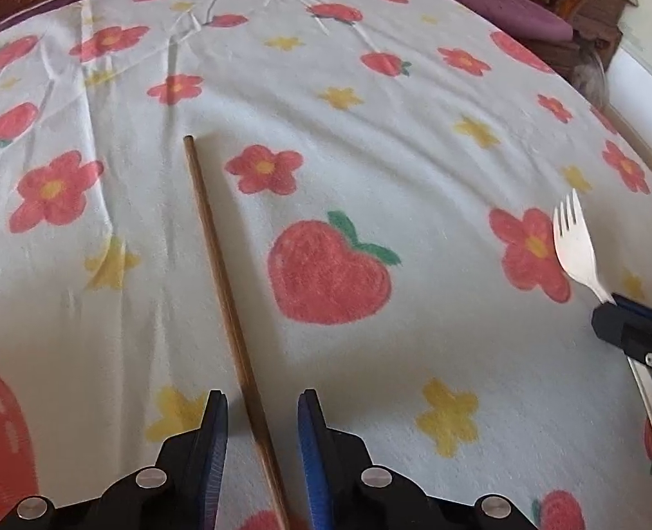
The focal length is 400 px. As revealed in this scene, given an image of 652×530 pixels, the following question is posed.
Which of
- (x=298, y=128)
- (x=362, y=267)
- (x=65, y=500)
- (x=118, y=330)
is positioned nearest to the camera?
(x=65, y=500)

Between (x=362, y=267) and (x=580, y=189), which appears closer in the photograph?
(x=362, y=267)

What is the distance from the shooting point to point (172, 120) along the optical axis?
19.8 centimetres

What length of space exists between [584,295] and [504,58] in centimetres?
24.2

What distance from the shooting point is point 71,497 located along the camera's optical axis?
9.6 cm

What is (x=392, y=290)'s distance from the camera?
155mm

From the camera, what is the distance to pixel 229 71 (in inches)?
9.07

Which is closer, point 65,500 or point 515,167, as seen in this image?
point 65,500

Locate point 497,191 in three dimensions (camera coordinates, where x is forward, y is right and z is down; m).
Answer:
(0.196, 0.092, -0.040)

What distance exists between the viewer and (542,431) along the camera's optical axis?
0.131 meters

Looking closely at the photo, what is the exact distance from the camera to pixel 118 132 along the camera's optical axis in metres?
0.191

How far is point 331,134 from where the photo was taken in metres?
0.202

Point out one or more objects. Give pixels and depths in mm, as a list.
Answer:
- white tablecloth (393, 137): 207 mm

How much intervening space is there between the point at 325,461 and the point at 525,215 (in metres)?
0.168

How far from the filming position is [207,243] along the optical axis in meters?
0.156

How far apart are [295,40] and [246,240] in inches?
7.44

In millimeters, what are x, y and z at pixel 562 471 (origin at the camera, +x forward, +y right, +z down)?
(123, 99, 77)

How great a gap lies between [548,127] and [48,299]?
0.323m
